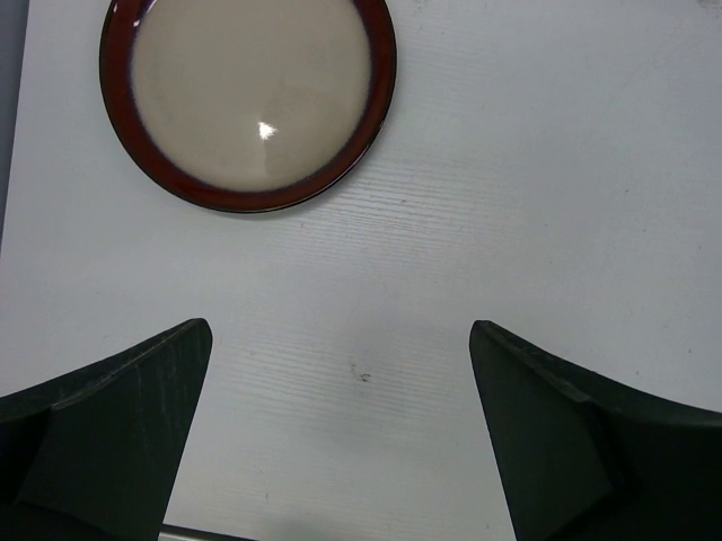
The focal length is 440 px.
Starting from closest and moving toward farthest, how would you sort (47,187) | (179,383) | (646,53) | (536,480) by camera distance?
(536,480), (179,383), (646,53), (47,187)

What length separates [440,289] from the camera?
12.43 inches

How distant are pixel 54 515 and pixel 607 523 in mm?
93

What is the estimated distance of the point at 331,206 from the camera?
316 mm

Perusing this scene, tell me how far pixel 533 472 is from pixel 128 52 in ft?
1.16

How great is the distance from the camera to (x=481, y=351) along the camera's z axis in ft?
0.45

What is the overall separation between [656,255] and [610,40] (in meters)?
0.15

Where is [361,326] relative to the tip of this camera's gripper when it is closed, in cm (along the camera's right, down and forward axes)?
(0.9, 1.8, 17.0)

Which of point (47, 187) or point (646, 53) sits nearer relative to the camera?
point (646, 53)

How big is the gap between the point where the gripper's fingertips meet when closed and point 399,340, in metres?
0.17

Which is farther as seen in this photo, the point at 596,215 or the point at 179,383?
the point at 596,215

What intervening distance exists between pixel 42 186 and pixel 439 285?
303 millimetres

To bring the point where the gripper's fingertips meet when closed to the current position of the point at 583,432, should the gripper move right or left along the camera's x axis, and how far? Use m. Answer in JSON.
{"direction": "right", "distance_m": 0.046}

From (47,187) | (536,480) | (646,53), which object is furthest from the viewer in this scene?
(47,187)

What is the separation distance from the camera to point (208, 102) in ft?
1.04

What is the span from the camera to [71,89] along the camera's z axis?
0.32 meters

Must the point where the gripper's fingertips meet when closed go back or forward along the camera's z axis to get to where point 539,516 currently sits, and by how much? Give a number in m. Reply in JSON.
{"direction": "back", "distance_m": 0.054}

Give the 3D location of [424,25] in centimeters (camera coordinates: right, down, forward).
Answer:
(4.8, -17.9, 30.9)

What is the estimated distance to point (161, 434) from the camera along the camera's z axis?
0.11 metres

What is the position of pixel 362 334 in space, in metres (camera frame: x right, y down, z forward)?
(0.005, 0.041, 0.319)

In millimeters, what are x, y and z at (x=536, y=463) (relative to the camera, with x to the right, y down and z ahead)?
(40, 41, 97)

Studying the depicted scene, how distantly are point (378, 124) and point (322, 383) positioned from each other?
186 mm

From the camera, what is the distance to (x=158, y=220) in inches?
12.68

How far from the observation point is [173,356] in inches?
4.70

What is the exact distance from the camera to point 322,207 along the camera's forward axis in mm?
317

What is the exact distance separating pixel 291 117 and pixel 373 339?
17.0cm

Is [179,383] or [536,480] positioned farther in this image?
[179,383]
